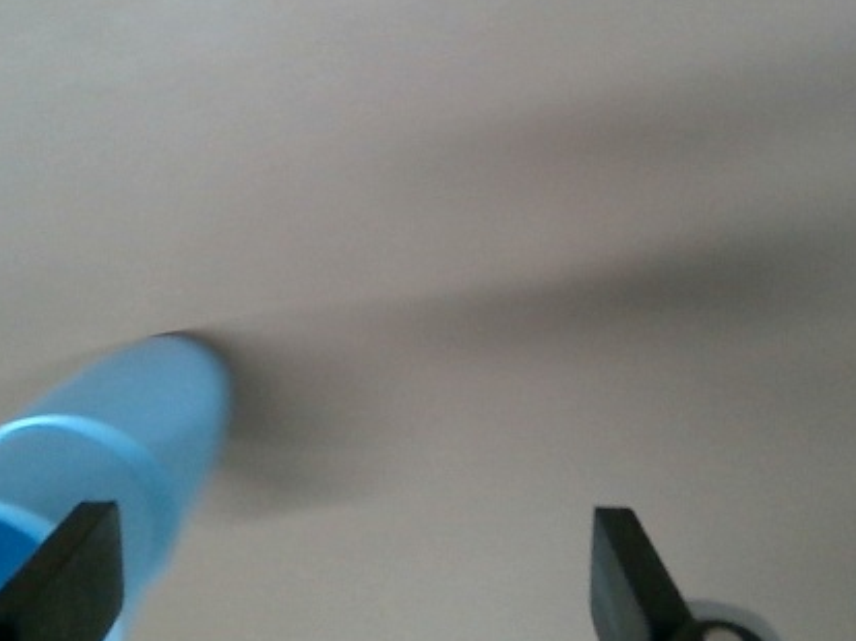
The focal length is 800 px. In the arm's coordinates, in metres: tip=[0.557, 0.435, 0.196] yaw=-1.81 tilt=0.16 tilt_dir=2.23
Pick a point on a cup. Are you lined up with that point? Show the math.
Cup: pixel (63, 489)
Spot straight below the gripper: (431, 262)
Gap right in the image ≈ -0.107 m
Gap up in the image ≈ -0.037 m
Image right, in the arm's axes = (cos(yaw), sin(yaw)) = (cos(-1.81), sin(-1.81)) = (-0.237, -0.972)
Image up, in the arm's axes = (-sin(yaw), cos(yaw)) = (0.972, -0.237)
Move = gap right * image right + gap up * image up = -0.107 * (-0.237, -0.972) + (-0.037) * (0.972, -0.237) = (-0.011, 0.113) m
New position = tip + move = (0.557, 0.435) + (-0.011, 0.113) = (0.546, 0.548) m
Length of the move = sqrt((-0.011)^2 + 0.113^2) = 0.114 m
Lined up (within 0.02 m)? 0.114 >= 0.02, so no
